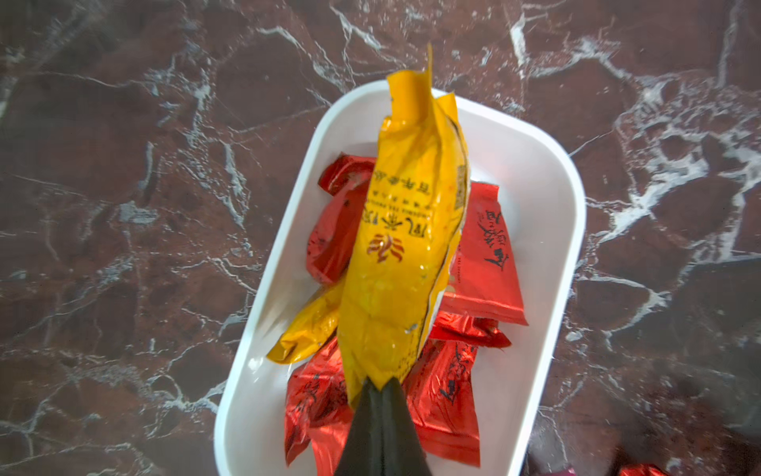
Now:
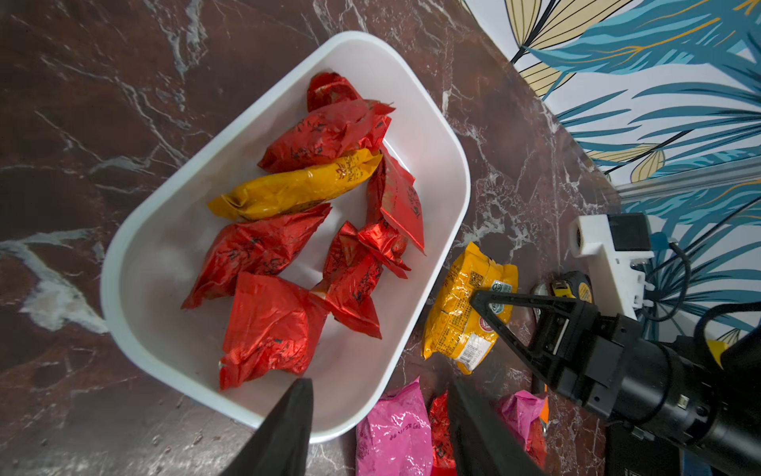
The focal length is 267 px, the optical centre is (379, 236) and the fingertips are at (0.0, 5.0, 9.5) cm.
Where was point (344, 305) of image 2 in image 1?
[427, 419]
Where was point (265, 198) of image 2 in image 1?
[305, 336]
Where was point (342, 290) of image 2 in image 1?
[421, 400]
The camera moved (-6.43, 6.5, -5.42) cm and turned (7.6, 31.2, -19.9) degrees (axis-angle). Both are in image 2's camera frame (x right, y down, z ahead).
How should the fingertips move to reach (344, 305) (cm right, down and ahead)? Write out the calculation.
Same point in image 1: (427, 419)
Lens distortion: small
Corrected for the turn = (427, 419) rotated by (-7.6, -31.2, 19.9) degrees = (182, 485)
Disparity in y = 485 - 305 = 180 px
Pixels from centre = 485 - 236 = 249 px
Depth = (focal length * move down - pixels from centre * move ahead) / disparity = (267 * 6.5 - 249 * (-5.42)) / 180 = (1735.5 - (-1349.58)) / 180 = 3085.08 / 180 = 17.1 cm
Right of the camera: about -2.3 cm
Down from the camera: about 4.1 cm
Offset = (right, down, depth) - fingertips = (-2.3, 4.1, 17.1) - (0.0, 5.0, 9.5) = (-2.3, -0.9, 7.6) cm
Would closing now pinch that exact spot? no
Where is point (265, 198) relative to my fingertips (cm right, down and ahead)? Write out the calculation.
Same point in image 1: (305, 336)
Lens distortion: small
Corrected for the turn = (305, 336) rotated by (-7.6, -31.2, 19.9) degrees = (18, 355)
Disparity in x = 18 - 265 = -247 px
Pixels from centre = 18 - 379 = -361 px
Depth = (focal length * move right - pixels from centre * move ahead) / disparity = (267 * (-6.43) - (-361) * (-5.42)) / (-247) = (-1716.81 - 1956.62) / (-247) = -3673.43 / (-247) = 14.9 cm
Right of the camera = (x - centre x) * depth / focal length = (265 - 379) * 14.9 / 267 = -6.4 cm
Down from the camera = (y - centre y) * depth / focal length = (198 - 236) * 14.9 / 267 = -2.1 cm
Offset = (right, down, depth) - fingertips = (-6.4, -2.1, 14.9) - (0.0, 5.0, 9.5) = (-6.4, -7.1, 5.4) cm
Would closing now pinch that exact spot? no
